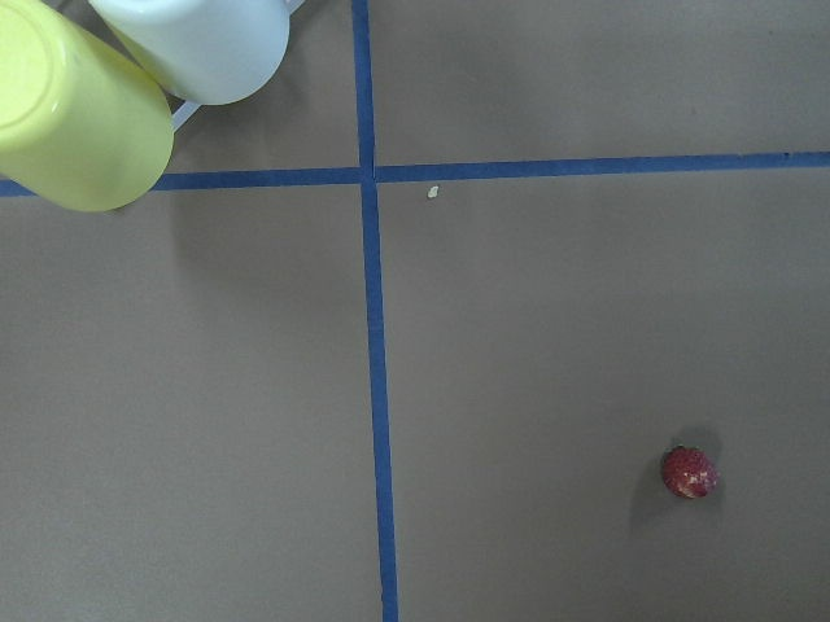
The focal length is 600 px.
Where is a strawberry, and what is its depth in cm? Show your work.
Pixel: (690, 473)
Edges: (670, 490), (704, 456)
Size in the image = √((704 - 670)² + (490 - 456)²) = 48 px
Actual size ≈ 2.9 cm
Distance from the camera = focal length · actual size / size in the image = 600 · 2.9 / 48 = 36.2 cm
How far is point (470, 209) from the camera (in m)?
0.370
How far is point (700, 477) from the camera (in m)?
0.350
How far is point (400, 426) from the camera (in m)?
0.370
